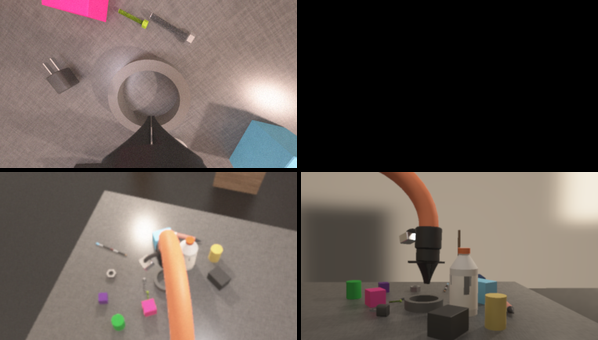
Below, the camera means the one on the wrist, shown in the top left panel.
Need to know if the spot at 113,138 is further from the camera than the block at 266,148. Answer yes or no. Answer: yes
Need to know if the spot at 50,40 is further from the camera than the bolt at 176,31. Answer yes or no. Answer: yes
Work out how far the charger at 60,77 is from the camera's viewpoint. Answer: It's roughly 16 centimeters from the lens.
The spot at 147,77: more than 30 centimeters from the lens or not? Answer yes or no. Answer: no
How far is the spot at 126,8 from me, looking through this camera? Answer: Around 15 centimeters.
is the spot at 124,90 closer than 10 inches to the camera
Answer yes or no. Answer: yes
